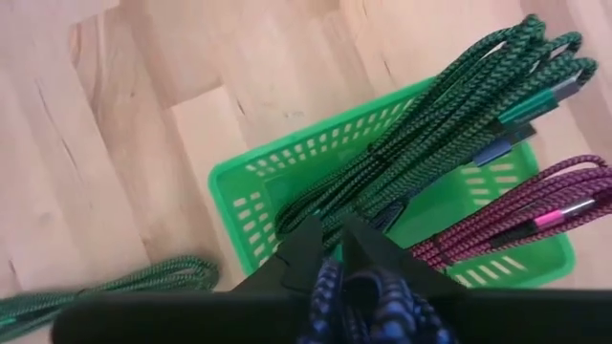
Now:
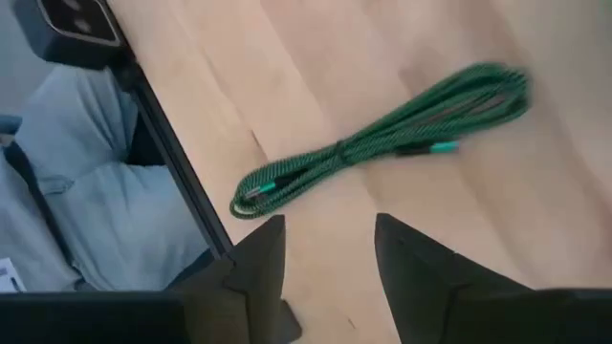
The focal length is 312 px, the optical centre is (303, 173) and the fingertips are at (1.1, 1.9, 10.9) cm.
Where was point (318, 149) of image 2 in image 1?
[68, 292]
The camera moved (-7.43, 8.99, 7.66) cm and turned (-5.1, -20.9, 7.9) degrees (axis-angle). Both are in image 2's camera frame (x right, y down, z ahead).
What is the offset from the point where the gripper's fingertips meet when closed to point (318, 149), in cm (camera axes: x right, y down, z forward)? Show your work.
In image 1: (68, 292)
Lens distortion: small
With the camera's turn undone = (68, 292) rotated by (5.1, 20.9, -7.9) degrees = (229, 263)
Disparity in y = 263 - 149 = 114 px
Pixels from centre = 263 - 173 = 90 px
Depth = (focal length * move down - pixels from centre * move ahead) / disparity = (312 * 8.99 - 90 * 7.66) / 114 = (2804.88 - 689.4) / 114 = 2115.48 / 114 = 18.6 cm
Right of the camera = (x - centre x) * depth / focal length = (318 - 303) * 18.6 / 312 = 0.9 cm
Down from the camera = (y - centre y) * depth / focal length = (149 - 173) * 18.6 / 312 = -1.4 cm
From the fingertips = (right, down, depth) - fingertips = (0.9, -1.4, 18.6) - (1.1, 1.9, 10.9) = (-0.2, -3.3, 7.7) cm
Between the fingers? no
